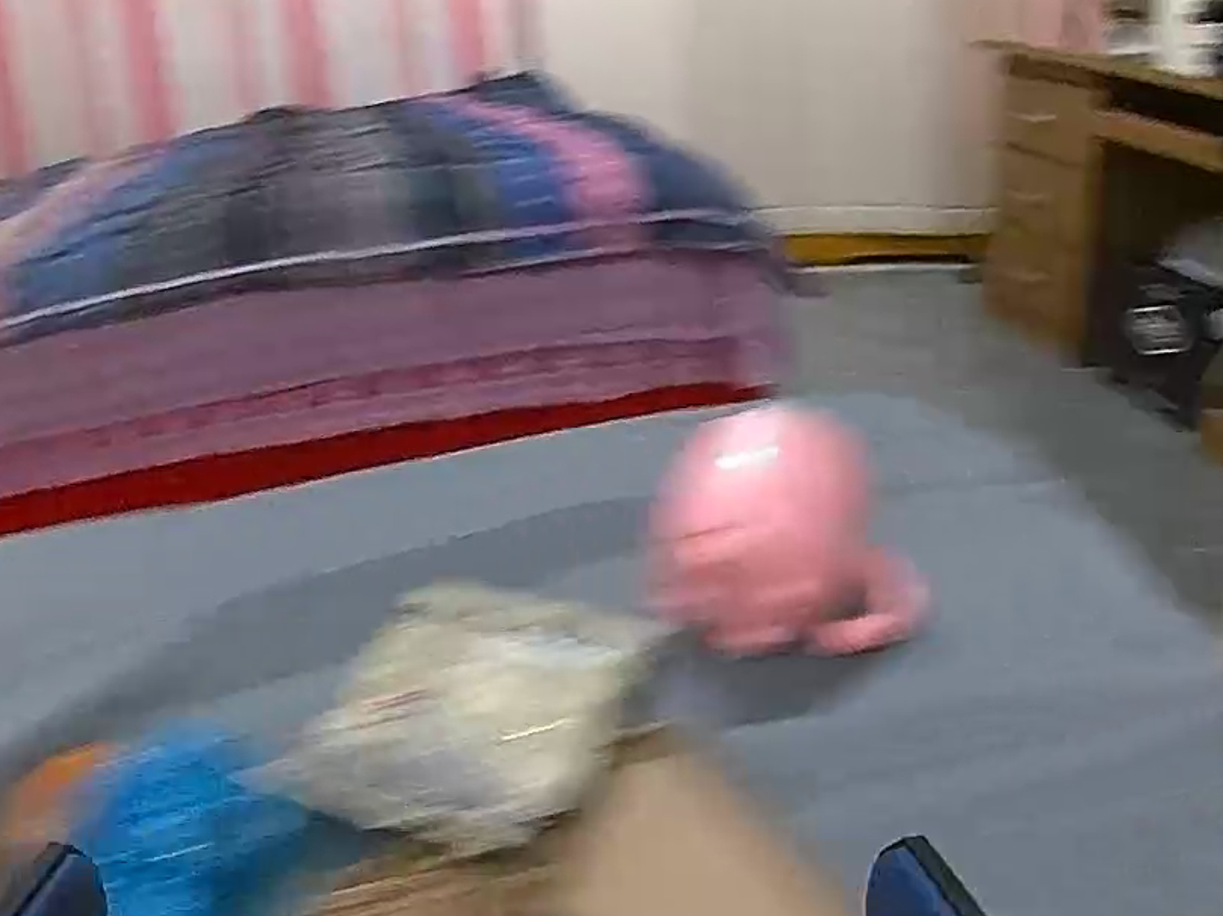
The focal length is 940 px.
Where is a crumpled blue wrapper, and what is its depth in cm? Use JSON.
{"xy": [179, 839], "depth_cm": 24.1}
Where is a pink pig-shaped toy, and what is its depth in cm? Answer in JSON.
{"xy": [768, 537], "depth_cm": 31.7}
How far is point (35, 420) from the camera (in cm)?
115.7
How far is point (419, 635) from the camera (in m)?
0.341
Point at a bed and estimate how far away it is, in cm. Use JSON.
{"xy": [209, 310], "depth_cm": 111.3}
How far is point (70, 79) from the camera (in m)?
2.543
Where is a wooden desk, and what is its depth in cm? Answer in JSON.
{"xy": [1086, 189], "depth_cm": 160.5}
